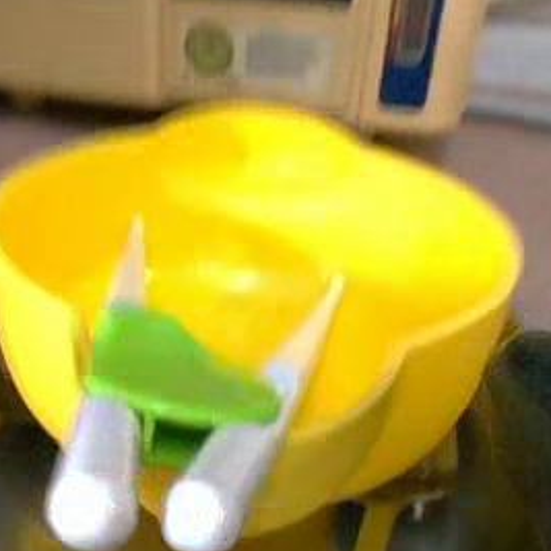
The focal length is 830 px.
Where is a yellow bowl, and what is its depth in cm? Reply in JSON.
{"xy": [261, 199], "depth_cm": 22.8}
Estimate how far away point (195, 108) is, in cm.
34.3
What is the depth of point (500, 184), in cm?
34.3
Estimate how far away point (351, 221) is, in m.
0.22
